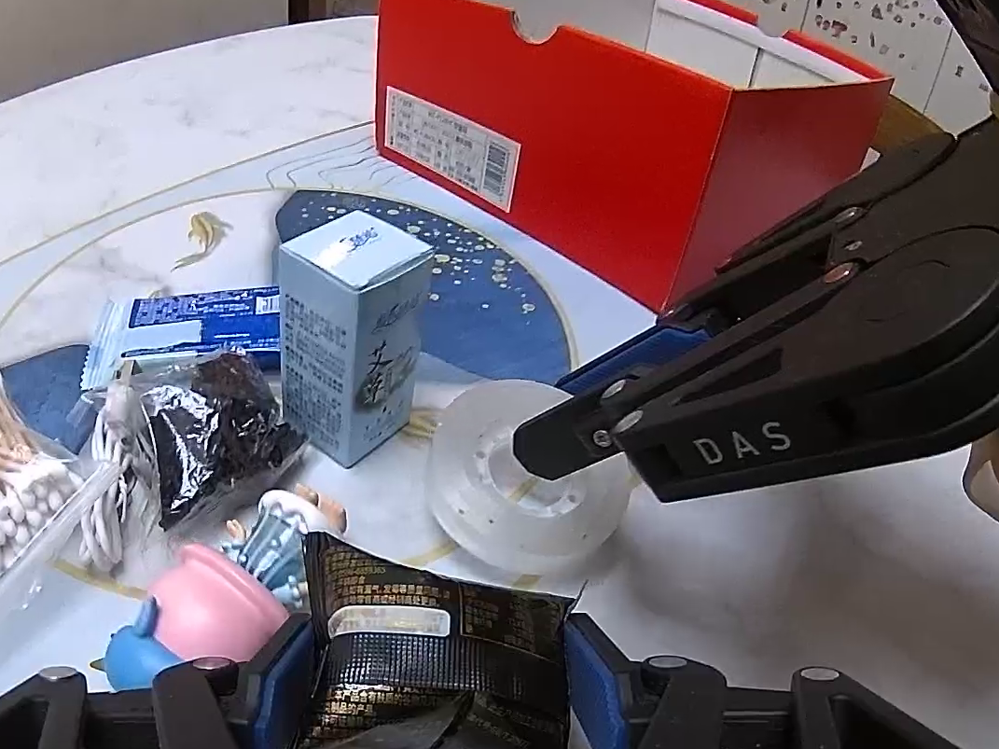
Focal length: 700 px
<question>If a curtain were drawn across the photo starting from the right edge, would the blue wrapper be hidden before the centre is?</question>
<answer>no</answer>
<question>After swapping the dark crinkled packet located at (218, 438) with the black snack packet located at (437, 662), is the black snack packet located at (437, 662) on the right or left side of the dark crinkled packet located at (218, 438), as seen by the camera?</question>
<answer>left</answer>
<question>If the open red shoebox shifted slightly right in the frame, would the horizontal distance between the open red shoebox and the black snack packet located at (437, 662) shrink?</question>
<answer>no</answer>
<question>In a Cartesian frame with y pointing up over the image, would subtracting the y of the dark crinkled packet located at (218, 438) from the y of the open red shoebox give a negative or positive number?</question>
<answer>positive</answer>
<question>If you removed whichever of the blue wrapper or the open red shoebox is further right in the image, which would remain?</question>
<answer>the blue wrapper</answer>
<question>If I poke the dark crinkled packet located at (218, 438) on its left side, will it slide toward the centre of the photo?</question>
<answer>yes</answer>
